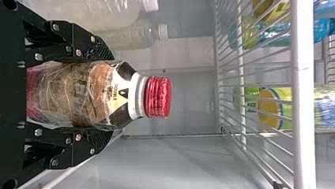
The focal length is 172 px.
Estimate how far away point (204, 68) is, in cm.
48.3
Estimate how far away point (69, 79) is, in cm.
14.5
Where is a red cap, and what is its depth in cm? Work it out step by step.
Position in the image: (159, 97)
Endpoints: (157, 76), (157, 116)
Span in the image = 116 - 76 = 40 px
True span ≈ 3.5 cm
Distance = focal length * true span / span in the image = 172 * 3.5 / 40 = 15.1 cm
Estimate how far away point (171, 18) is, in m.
0.490
